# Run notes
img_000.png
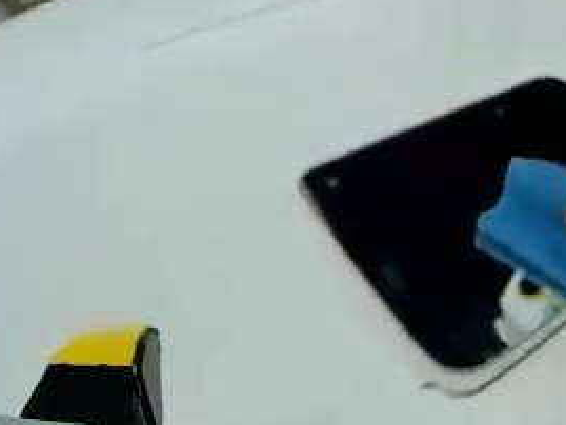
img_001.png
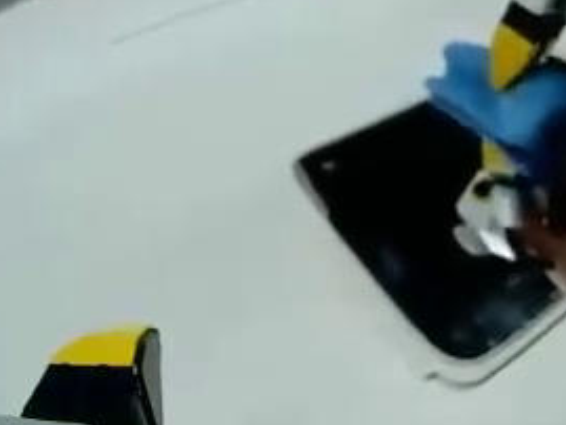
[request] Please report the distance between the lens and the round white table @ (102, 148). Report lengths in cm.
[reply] 34.0
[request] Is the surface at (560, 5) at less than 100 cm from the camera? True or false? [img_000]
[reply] true
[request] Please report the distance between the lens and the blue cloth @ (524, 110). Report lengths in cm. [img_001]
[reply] 23.0
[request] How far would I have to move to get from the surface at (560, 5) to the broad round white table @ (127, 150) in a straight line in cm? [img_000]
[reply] 51.5
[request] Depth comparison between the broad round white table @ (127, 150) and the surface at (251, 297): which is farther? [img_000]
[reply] broad round white table @ (127, 150)
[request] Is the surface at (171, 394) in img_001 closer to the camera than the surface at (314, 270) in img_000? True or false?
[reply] true
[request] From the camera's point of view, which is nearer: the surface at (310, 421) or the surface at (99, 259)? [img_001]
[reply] surface at (310, 421)
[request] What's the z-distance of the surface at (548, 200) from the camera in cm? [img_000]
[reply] 18.8
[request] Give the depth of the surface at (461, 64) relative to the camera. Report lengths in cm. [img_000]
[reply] 35.5
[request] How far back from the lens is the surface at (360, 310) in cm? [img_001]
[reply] 19.9
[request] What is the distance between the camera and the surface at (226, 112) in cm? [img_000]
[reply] 36.5
